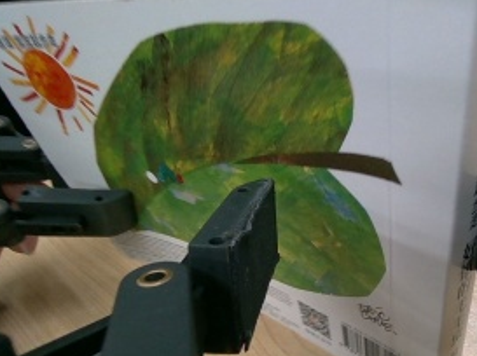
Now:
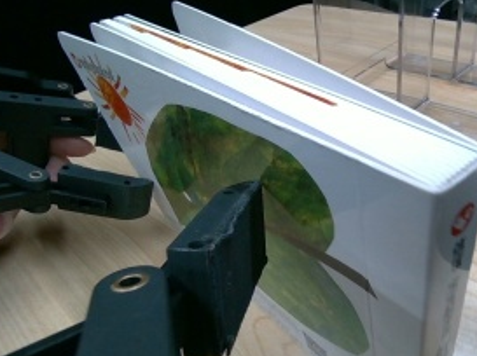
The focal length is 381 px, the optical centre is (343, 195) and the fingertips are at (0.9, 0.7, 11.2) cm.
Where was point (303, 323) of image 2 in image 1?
[299, 288]
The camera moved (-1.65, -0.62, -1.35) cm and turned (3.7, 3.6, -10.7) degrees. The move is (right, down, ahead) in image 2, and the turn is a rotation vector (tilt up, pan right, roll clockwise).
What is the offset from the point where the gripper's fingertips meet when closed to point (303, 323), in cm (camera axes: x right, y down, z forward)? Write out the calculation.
Match in image 1: (299, 288)
Lens distortion: small
Without the rotation = (299, 288) rotated by (-3.7, -3.6, 10.7) degrees = (254, 303)
Parallax in x = 254 - 303 = -49 px
Pixels from centre = 254 - 343 = -89 px
Depth = (focal length * move right - pixels from centre * move ahead) / parallax = (381 * (-1.65) - (-89) * (-1.35)) / (-49) = (-628.65 - 120.15) / (-49) = -748.8 / (-49) = 15.3 cm
Right of the camera = (x - centre x) * depth / focal length = (303 - 343) * 15.3 / 381 = -1.6 cm
Down from the camera = (y - centre y) * depth / focal length = (323 - 195) * 15.3 / 381 = 5.1 cm
Offset = (right, down, depth) - fingertips = (-1.6, 5.1, 15.3) - (0.9, 0.7, 11.2) = (-2.5, 4.4, 4.1) cm
Would the fingertips close on that exact spot? no
